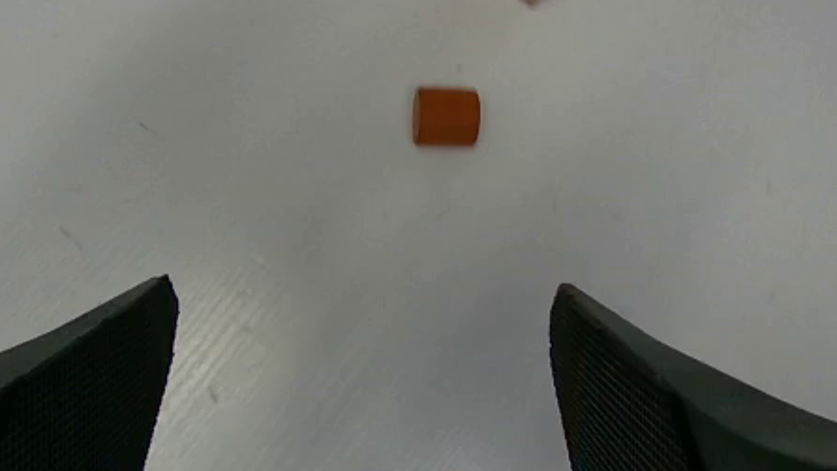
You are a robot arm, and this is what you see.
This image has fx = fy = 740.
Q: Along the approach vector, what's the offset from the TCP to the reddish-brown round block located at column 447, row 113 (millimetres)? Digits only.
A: 183
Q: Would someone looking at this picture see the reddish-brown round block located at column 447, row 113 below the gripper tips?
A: no
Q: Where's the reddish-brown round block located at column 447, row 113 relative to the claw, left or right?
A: right
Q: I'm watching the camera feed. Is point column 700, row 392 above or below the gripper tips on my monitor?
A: below
